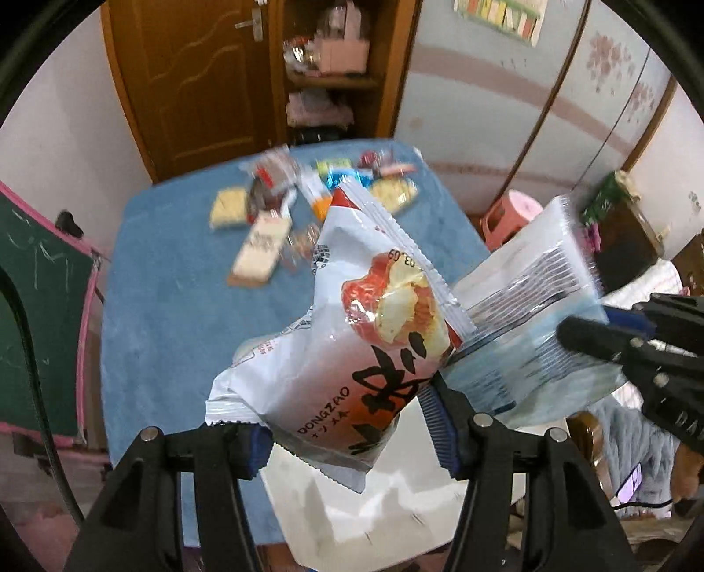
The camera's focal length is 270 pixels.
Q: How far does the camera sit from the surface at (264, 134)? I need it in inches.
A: Roughly 52.1 inches.
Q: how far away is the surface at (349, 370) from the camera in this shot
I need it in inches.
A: Maybe 3.1 inches.
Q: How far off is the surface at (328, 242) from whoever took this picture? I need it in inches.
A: I'd say 3.9 inches.
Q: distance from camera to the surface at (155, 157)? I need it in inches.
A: Its depth is about 45.9 inches.
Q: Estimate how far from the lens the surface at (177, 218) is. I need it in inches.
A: 16.4 inches, roughly.
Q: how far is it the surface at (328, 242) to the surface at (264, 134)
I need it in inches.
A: Straight line: 63.9 inches.
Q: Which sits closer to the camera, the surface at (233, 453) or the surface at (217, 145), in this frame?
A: I'd say the surface at (233, 453).
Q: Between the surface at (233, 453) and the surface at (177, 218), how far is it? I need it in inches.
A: 19.5 inches or so.
